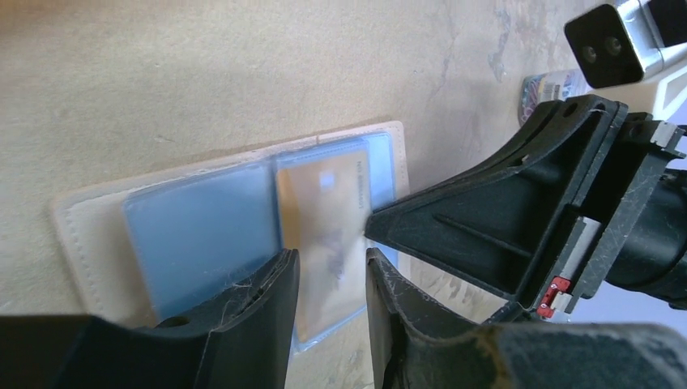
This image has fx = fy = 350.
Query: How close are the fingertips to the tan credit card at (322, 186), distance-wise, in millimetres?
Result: 36
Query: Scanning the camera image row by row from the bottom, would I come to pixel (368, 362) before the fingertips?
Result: yes
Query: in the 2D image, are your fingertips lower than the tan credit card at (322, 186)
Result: yes
